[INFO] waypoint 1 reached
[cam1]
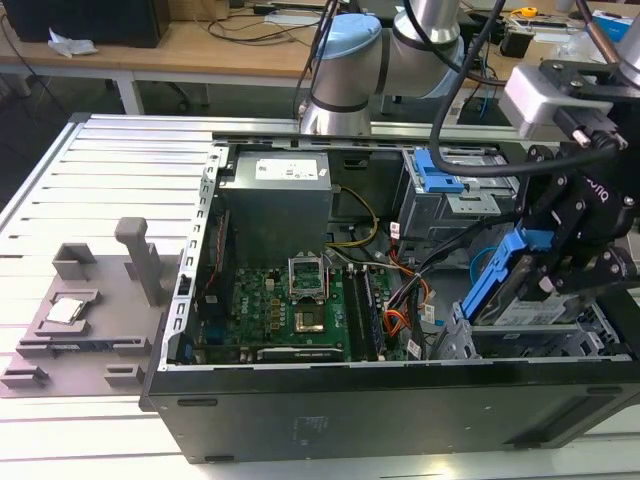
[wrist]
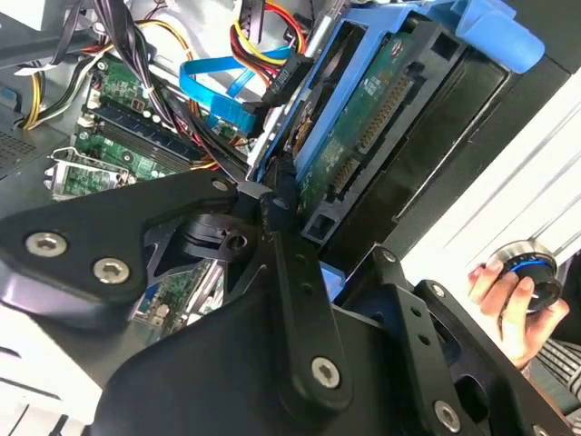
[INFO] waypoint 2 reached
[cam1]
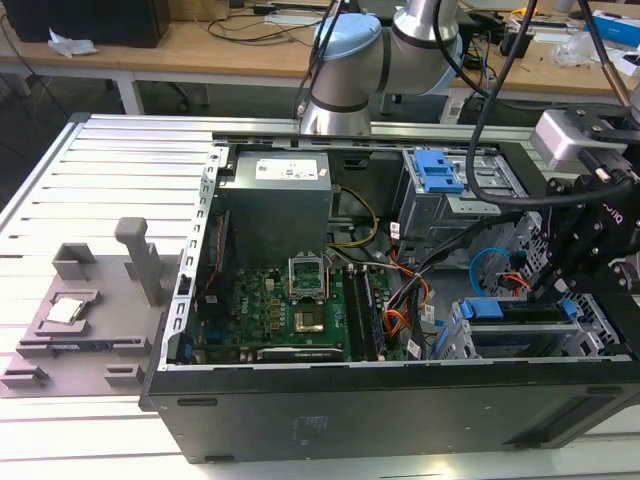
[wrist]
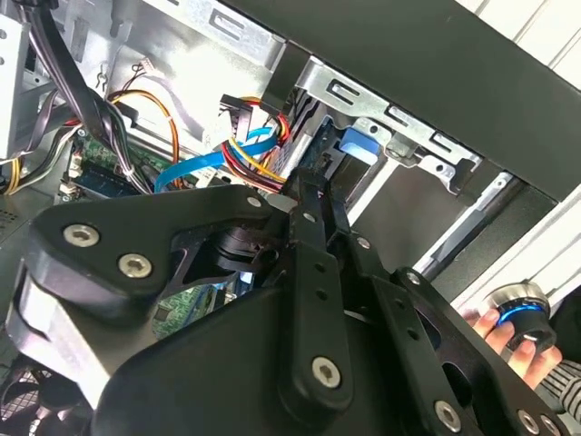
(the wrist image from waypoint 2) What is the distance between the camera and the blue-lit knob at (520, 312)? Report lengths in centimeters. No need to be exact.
39
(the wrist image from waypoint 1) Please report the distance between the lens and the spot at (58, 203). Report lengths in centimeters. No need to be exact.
7
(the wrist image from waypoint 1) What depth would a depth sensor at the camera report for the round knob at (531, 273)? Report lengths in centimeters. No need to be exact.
38
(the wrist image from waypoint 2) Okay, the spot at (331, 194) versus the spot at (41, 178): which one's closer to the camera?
spot at (331, 194)
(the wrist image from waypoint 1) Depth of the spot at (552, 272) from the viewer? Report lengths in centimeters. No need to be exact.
39
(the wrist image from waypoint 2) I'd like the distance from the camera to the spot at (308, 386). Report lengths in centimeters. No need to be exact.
6
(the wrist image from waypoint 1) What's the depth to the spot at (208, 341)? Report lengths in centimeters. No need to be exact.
7
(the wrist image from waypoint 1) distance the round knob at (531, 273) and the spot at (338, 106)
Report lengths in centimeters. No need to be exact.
37
